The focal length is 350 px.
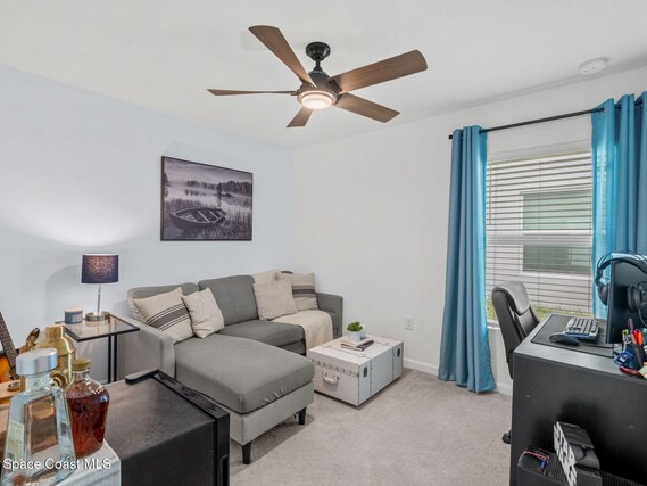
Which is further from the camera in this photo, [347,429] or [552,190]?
[552,190]

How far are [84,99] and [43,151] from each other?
0.53 m

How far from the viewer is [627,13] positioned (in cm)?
183

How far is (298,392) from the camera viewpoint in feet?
7.72

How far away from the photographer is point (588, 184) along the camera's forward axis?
2.64 meters

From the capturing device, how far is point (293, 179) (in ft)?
15.2

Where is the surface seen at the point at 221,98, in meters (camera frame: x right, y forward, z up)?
(-0.85, 2.92, 1.20)

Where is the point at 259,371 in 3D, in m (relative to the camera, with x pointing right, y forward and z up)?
(-0.40, 2.23, -0.81)

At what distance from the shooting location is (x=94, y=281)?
2.54 meters

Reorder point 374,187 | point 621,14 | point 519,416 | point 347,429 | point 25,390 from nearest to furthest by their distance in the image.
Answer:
point 25,390, point 519,416, point 621,14, point 347,429, point 374,187

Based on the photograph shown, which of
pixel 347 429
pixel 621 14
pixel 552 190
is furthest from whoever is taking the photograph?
pixel 552 190

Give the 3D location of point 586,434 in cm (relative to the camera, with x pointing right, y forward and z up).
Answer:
(97, 131, -70)

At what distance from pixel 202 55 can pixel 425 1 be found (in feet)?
4.47

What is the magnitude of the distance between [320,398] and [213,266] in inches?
69.3

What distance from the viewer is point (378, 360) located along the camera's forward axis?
113 inches

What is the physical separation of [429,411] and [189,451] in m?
2.29

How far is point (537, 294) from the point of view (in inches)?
113

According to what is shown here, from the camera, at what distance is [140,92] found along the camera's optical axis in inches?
111

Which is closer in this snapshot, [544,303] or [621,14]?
[621,14]

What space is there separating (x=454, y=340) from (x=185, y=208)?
9.26ft

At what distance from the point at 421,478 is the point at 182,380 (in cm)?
161

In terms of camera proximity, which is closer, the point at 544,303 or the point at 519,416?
the point at 519,416

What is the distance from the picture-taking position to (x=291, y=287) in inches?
159
